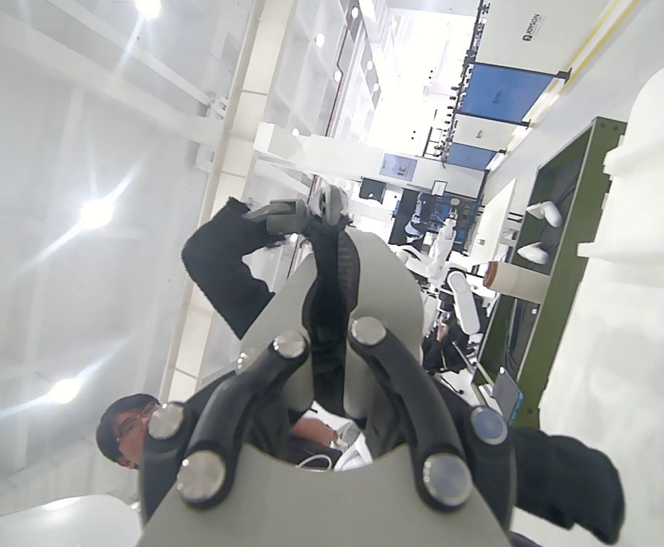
For this photo, is point (308,98) or point (396,280) closer to the camera?
Answer:
point (396,280)
For this photo, is point (26,164) or point (47,370) closer to the camera?
Answer:
point (26,164)
For this photo, is point (369,318) or point (114,111) closer to the camera?
Answer:
point (369,318)
From the camera, how far is point (286,73) (feet)? No need to be exact.
Answer:
17
How far are point (286,73) and point (114,111) from each other (feet)? No need to be exact.
Answer:
9
